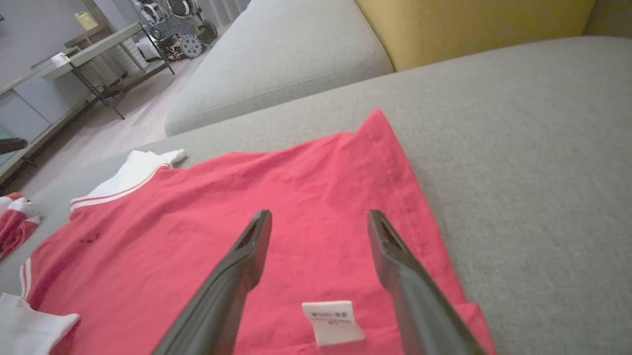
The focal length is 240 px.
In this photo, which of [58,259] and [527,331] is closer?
[527,331]

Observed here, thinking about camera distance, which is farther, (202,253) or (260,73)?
(260,73)

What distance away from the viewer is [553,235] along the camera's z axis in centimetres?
14.4

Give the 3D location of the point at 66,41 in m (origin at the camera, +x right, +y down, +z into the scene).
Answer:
(-2.414, -1.509, 2.204)

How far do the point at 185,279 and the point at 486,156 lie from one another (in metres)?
0.262

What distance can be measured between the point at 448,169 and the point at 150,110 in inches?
83.49

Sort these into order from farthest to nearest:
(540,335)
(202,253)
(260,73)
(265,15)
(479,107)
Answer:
1. (265,15)
2. (260,73)
3. (479,107)
4. (202,253)
5. (540,335)

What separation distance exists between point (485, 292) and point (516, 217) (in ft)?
0.189

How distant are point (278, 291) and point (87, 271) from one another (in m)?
0.211

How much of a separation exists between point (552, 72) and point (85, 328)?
0.508 meters

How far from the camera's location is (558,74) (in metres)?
0.238

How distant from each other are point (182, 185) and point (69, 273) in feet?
0.481

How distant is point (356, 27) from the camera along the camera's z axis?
0.586 meters

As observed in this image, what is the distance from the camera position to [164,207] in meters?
0.245

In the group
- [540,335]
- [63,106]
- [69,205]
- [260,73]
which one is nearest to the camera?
[540,335]

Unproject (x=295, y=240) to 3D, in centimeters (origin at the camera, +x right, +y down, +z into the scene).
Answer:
(-1.6, 3.3, 18.8)

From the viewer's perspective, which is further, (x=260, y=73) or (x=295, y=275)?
(x=260, y=73)

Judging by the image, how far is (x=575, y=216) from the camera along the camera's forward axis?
0.146 metres

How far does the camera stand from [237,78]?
557mm

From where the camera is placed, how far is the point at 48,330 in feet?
0.644

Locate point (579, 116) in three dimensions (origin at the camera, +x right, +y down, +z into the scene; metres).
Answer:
(0.220, -0.068, 0.194)

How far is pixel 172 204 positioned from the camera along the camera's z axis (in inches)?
9.64

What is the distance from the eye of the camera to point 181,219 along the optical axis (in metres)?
0.234
